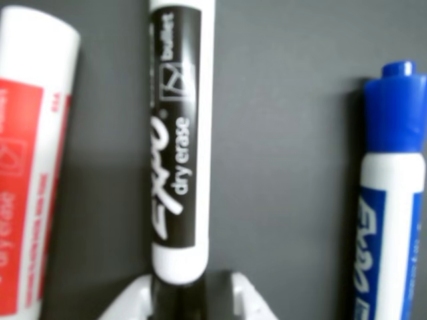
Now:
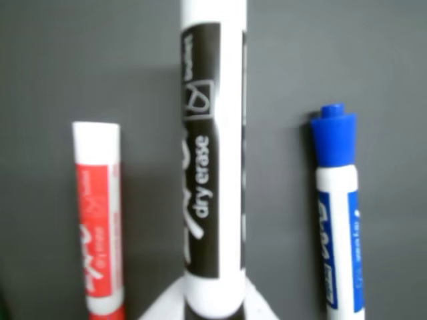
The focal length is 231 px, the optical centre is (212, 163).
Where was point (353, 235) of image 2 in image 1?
[411, 259]
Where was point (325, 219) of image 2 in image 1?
[373, 231]
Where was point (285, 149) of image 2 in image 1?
[322, 125]
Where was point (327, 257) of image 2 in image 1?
[364, 289]
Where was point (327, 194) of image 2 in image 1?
[381, 193]
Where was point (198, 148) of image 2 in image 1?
moved
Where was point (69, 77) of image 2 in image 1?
out of view
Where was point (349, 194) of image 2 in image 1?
[415, 195]
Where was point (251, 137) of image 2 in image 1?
[278, 99]
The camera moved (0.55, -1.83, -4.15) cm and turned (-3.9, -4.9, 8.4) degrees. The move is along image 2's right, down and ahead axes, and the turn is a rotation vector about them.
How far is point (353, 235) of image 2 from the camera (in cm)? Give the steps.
Match in image 1: (411, 259)
Lens distortion: small
Without the rotation = (411, 259) rotated by (3.9, 4.9, -8.4) degrees = (455, 215)
Shift in x = 455 - 353 = 102 px
Pixels from centre = 455 - 212 = 243 px
Depth = (focal length * move right - pixels from centre * move ahead) / shift = (231 * 0.55 - 243 * (-4.15)) / 102 = (127.05 - (-1008.45)) / 102 = 1135.5 / 102 = 11.1 cm
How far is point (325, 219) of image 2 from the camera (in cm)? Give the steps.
Match in image 1: (373, 231)
Lens distortion: small
Without the rotation = (373, 231) rotated by (3.9, 4.9, -8.4) degrees = (409, 191)
Shift in x = 409 - 325 = 84 px
Pixels from centre = 409 - 212 = 197 px
Depth = (focal length * move right - pixels from centre * move ahead) / shift = (231 * 0.55 - 197 * (-4.15)) / 84 = (127.05 - (-817.55)) / 84 = 944.6 / 84 = 11.2 cm
